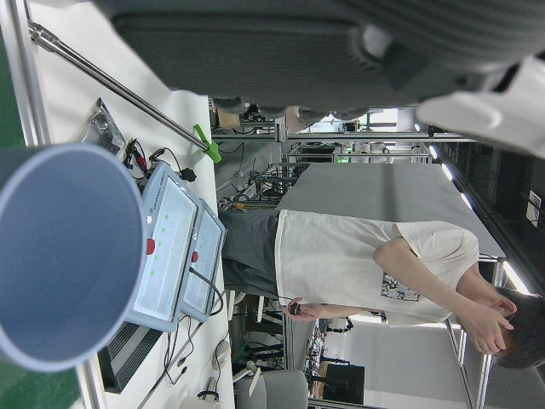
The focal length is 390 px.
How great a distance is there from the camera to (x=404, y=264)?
3.629 feet

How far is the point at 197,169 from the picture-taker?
3.602ft

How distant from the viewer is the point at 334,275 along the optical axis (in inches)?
49.03

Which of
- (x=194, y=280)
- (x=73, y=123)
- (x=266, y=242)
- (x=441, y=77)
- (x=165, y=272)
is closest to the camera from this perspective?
(x=441, y=77)

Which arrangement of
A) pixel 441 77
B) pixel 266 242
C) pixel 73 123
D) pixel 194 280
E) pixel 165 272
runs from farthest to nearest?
pixel 266 242, pixel 194 280, pixel 165 272, pixel 73 123, pixel 441 77

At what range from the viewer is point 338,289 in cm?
125.1

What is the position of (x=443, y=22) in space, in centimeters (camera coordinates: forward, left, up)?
(6.7, -2.9, 3.1)

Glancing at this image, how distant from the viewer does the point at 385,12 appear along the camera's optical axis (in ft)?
0.224

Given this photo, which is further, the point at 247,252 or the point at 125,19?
the point at 247,252

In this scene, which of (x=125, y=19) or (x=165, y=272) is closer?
(x=125, y=19)

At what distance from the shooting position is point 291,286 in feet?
4.237

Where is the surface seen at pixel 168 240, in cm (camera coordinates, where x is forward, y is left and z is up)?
(82.9, 22.2, -8.0)

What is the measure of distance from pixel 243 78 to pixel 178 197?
80.3 centimetres

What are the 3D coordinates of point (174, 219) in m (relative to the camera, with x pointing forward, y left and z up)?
(0.856, 0.217, -0.036)

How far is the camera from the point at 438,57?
0.240 feet

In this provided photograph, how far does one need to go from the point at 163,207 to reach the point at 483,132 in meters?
0.759

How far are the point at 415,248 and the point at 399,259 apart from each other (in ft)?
0.225

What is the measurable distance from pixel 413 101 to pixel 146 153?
0.845 metres

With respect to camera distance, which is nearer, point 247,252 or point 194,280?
point 194,280

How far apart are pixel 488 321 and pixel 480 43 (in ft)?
3.699

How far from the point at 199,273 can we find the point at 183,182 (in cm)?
26.4

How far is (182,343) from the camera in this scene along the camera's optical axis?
1.048 metres

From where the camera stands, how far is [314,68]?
0.291 feet
